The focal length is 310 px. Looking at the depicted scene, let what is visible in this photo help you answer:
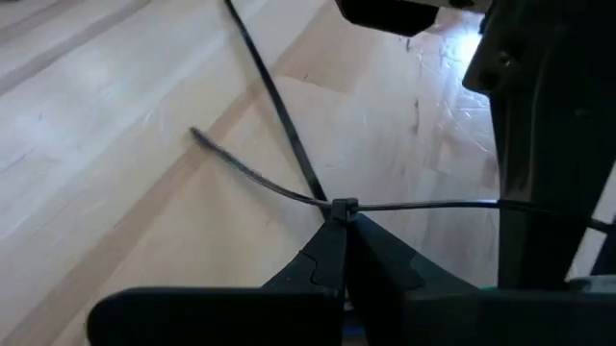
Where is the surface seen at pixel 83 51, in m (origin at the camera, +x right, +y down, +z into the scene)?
(-0.124, -0.068, 0.168)

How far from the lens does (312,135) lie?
0.459 feet

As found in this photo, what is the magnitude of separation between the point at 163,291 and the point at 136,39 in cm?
18.7

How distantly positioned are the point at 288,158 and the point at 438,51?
11.8 cm

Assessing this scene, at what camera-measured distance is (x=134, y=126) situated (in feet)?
0.45

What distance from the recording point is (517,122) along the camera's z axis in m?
0.10

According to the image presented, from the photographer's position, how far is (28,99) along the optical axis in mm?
145

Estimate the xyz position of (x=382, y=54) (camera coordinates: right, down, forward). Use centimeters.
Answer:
(4.1, -7.0, 17.8)

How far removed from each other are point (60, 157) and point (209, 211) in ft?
0.23

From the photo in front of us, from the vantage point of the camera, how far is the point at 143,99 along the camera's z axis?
0.15 m

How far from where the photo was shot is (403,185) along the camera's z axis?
0.13 metres

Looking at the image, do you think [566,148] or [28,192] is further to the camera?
[28,192]

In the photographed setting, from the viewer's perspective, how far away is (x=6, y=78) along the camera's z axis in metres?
0.15

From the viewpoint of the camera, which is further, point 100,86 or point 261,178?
point 100,86

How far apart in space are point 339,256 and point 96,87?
150mm

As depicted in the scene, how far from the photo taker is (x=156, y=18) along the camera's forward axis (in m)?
0.19

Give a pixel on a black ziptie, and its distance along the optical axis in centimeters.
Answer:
[274, 91], 15.5 centimeters

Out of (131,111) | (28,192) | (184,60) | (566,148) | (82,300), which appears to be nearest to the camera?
(566,148)
